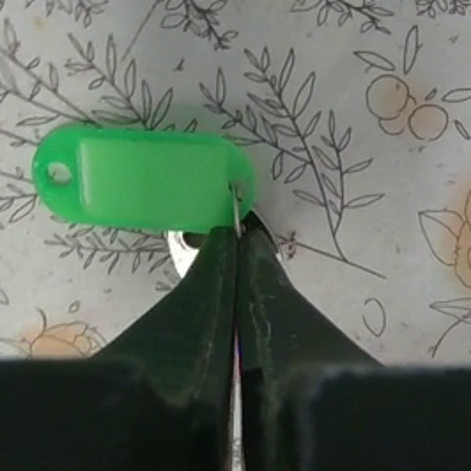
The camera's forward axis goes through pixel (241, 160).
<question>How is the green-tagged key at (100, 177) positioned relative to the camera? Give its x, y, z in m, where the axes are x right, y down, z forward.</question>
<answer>(-0.030, 0.004, 0.145)</answer>
